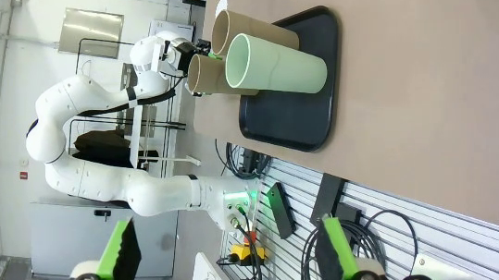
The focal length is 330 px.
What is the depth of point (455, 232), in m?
0.403
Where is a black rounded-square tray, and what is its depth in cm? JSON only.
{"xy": [294, 120], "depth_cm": 62.6}
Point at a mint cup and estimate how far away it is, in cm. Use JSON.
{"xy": [259, 63], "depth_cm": 48.1}
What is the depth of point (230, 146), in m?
1.178
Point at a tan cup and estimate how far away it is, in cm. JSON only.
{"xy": [230, 23], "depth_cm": 55.5}
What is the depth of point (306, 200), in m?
0.806
